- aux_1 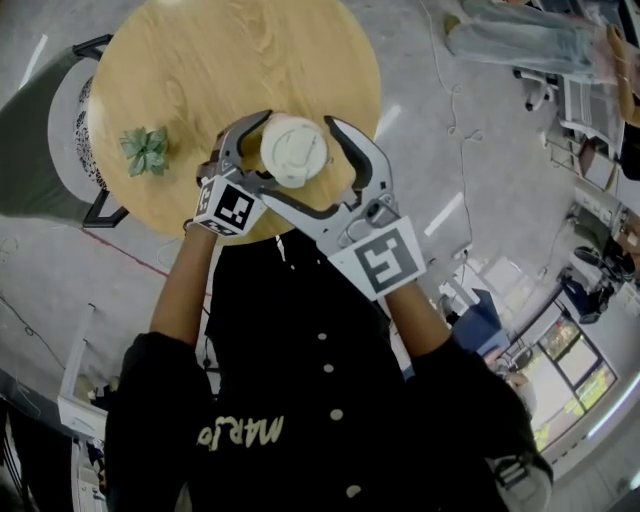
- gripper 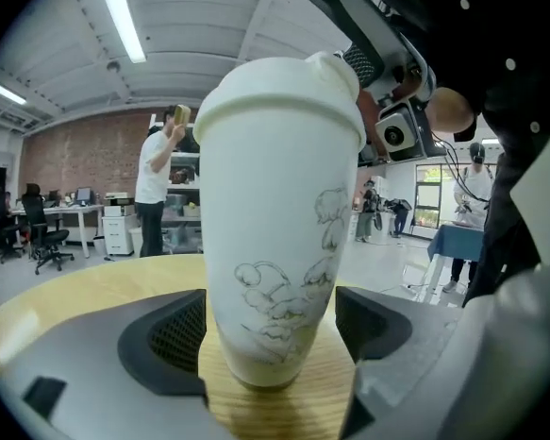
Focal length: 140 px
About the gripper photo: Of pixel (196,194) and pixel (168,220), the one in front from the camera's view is pixel (168,220).
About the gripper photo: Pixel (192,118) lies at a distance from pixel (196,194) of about 4.7 feet.
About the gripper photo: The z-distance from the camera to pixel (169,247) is 5.4 feet.
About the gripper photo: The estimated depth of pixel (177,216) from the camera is 5.5 feet.
